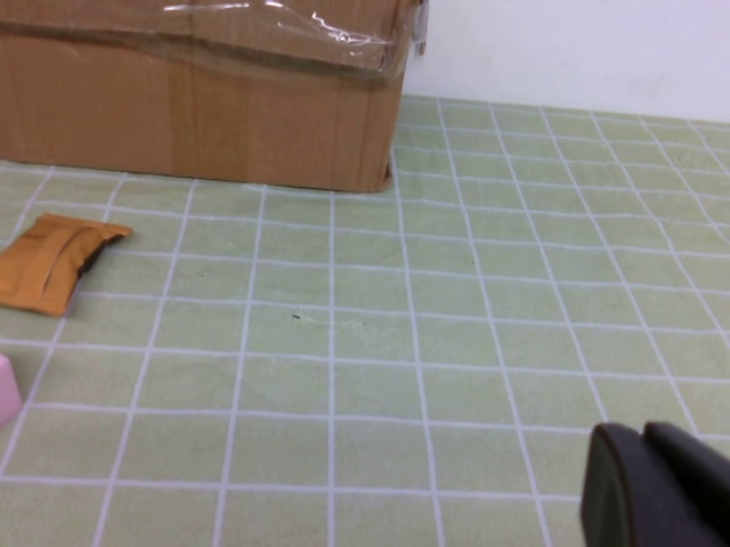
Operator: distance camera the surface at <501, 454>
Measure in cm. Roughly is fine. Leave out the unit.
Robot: 35
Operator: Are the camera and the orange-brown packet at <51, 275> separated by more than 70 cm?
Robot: no
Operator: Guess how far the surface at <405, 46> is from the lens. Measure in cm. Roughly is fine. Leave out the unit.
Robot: 43
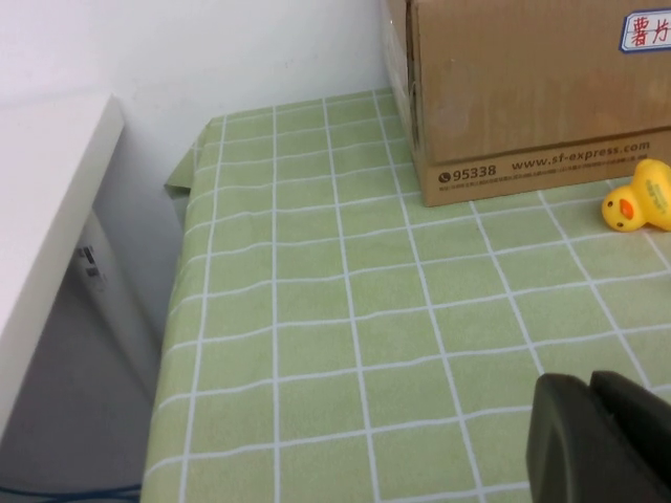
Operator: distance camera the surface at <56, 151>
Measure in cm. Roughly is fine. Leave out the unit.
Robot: 56
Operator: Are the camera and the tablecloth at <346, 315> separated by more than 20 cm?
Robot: yes
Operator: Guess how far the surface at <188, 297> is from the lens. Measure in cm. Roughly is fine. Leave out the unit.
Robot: 44
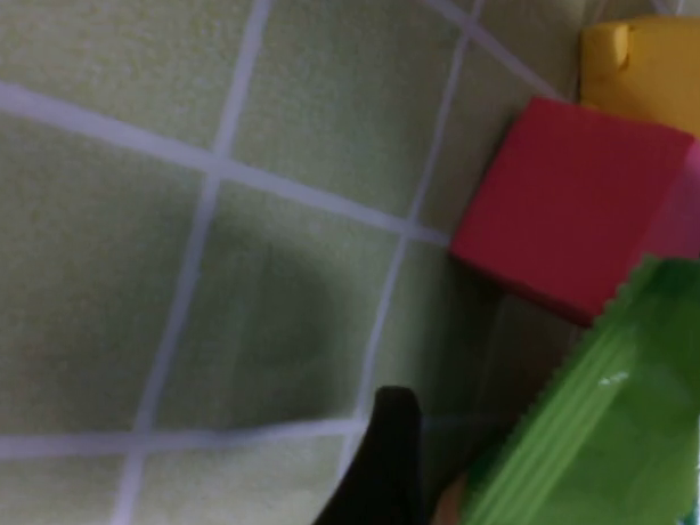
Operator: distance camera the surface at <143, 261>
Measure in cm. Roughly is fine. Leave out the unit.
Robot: 10
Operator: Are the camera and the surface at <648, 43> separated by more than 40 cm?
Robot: no
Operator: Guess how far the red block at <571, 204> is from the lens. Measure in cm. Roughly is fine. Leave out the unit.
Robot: 14
